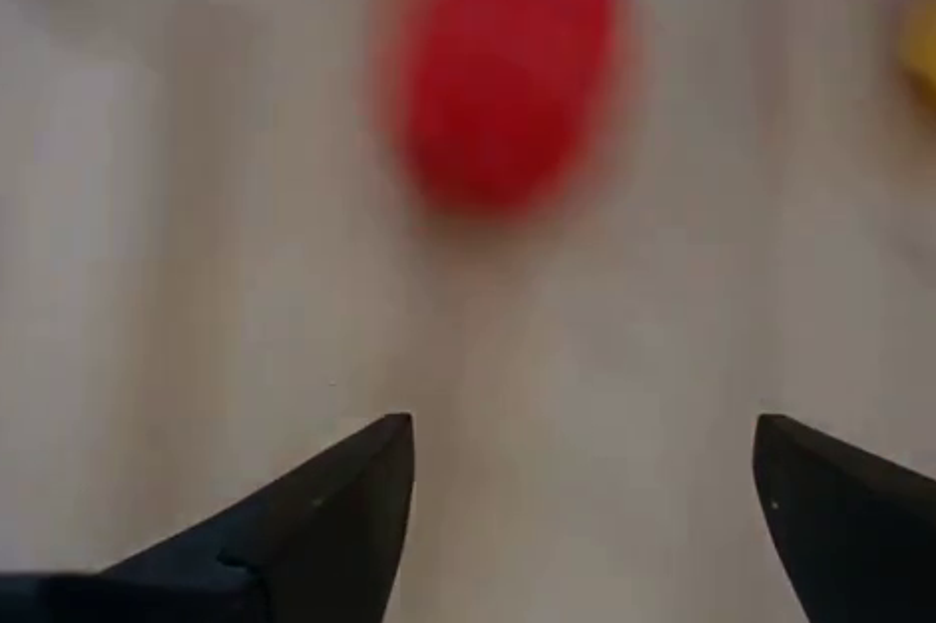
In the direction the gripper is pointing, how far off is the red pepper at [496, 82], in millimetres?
~82 millimetres.

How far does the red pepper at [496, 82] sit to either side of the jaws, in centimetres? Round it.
2 centimetres to the left.

